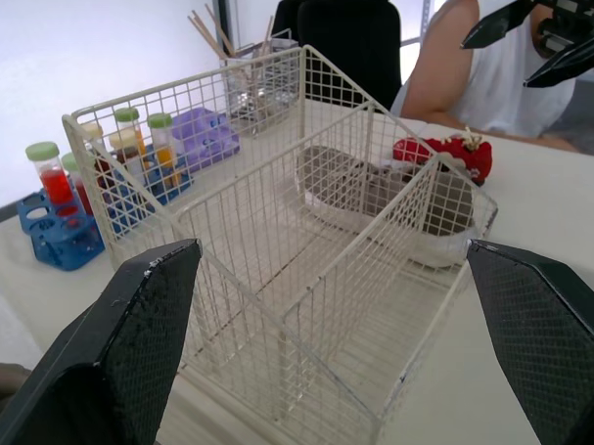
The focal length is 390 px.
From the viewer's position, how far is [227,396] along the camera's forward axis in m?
0.322

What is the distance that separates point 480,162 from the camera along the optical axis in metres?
0.568

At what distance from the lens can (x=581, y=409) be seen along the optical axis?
60mm

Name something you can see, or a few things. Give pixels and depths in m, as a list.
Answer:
- basket (308, 241): 0.473 m
- seated person (475, 65): 0.847 m

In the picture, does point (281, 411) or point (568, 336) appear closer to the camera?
point (568, 336)

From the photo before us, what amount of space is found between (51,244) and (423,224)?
0.416 m

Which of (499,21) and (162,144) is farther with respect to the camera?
(162,144)

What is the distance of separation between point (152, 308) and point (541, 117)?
3.408 feet

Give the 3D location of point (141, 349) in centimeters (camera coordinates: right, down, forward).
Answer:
(-2.7, 2.2, 6.6)

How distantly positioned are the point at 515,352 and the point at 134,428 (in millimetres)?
73

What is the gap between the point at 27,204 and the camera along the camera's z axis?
19.12 inches

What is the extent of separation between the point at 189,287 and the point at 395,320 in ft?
1.068

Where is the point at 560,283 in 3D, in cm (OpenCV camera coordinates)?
(4.7, 1.1, 6.8)

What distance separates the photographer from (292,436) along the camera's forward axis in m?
0.292

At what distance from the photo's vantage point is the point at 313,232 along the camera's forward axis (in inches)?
19.09

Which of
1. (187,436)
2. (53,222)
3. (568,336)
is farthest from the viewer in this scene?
(53,222)

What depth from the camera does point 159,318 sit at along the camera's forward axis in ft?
0.243

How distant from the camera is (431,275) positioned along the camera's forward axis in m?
0.425
